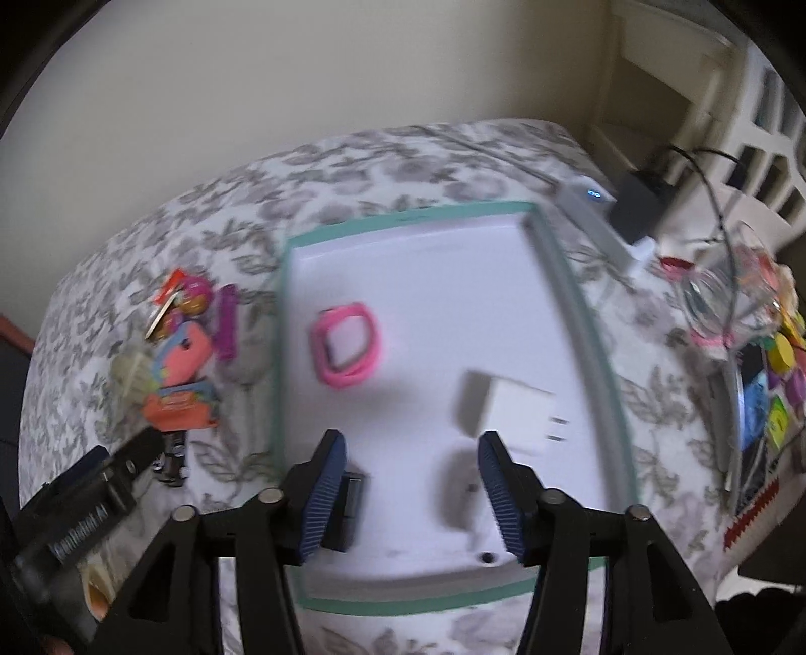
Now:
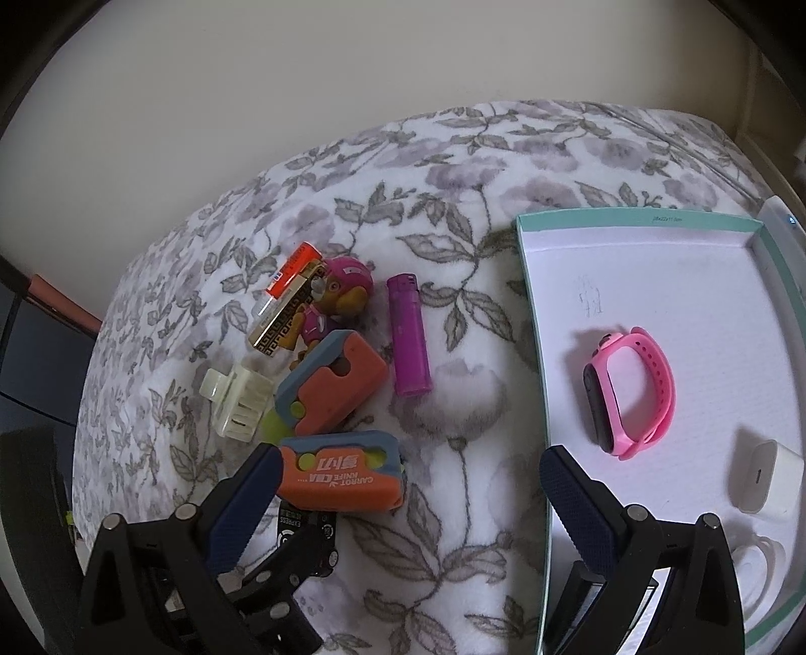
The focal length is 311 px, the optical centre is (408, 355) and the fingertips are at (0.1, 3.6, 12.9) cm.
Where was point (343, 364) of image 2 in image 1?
[187, 342]
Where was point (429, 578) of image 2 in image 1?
[234, 479]
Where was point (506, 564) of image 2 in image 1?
[273, 466]
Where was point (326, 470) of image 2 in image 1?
[172, 403]
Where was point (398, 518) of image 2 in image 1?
[217, 438]
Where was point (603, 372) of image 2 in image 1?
[318, 336]
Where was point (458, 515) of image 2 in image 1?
[247, 434]
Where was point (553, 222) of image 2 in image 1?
[314, 238]
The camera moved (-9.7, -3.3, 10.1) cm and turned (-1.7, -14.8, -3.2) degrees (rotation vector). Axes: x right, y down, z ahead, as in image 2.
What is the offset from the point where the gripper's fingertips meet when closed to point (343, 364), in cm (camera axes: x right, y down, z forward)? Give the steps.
In image 1: (187, 342)
Lens distortion: too large to triangulate
Depth by eye ≈ 17.3 cm
Right of the camera = (x − centre x) × depth ÷ focal length = (343 − 408) × 17.3 ÷ 311 = -3.6 cm
Down from the camera = (y − centre y) × depth ÷ focal length = (364 − 355) × 17.3 ÷ 311 = 0.5 cm
From the fingertips = (right, down, depth) − fingertips = (-3.6, 0.5, 17.3) − (0.1, 3.6, 12.9) = (-3.7, -3.1, 4.4) cm
Would closing now pinch that exact spot? no
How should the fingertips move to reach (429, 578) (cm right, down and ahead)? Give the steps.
In image 1: (234, 479)
Lens distortion: too large to triangulate
Depth by eye ≈ 13.5 cm
Right of the camera ≈ 1.1 cm
Down from the camera ≈ 12.0 cm
From the fingertips = (right, down, depth) − fingertips = (1.1, 12.0, 13.5) − (0.1, 3.6, 12.9) = (1.0, 8.4, 0.6) cm
Would closing now pinch that exact spot? no
